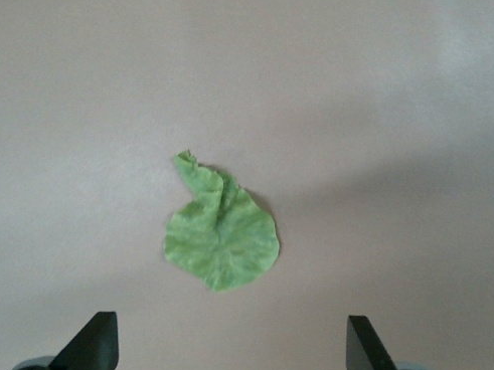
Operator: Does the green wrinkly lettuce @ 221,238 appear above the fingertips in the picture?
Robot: yes
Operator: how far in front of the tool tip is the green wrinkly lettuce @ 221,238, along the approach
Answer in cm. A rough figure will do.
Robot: about 23 cm
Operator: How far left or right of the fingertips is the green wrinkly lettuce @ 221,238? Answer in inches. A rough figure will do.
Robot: left: 1 in
